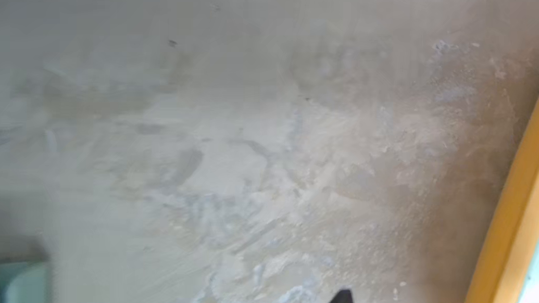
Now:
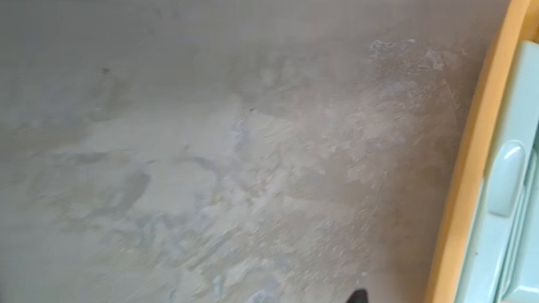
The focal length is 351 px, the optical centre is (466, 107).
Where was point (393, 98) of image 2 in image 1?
[450, 103]
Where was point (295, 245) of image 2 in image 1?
[337, 244]
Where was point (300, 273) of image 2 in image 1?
[339, 273]
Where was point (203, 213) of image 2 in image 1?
[250, 198]
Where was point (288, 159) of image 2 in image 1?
[339, 154]
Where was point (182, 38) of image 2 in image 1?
[248, 18]
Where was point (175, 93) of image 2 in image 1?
[235, 73]
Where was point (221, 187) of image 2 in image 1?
[270, 174]
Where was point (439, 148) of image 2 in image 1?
[493, 161]
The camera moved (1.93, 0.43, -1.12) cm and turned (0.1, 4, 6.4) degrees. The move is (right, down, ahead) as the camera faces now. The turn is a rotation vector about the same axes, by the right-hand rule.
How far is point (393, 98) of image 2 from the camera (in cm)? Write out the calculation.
In image 1: (450, 103)
Lens distortion: small
With the camera's turn undone = (450, 103) rotated by (-0.1, -4, -6.4) degrees = (425, 107)
Parallax in x = 425 − 393 = 32 px
Pixels from centre = 425 − 466 = -41 px
Depth = (focal length × move right − pixels from centre × move ahead) / parallax = (351 × 1.93 − (-41) × (-1.12)) / 32 = (677.43 − 45.92) / 32 = 631.51 / 32 = 19.7 cm
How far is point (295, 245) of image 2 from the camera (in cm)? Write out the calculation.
In image 1: (337, 244)
Lens distortion: small, but non-square pixels can throw off triangulation
Depth by eye ≈ 18.0 cm
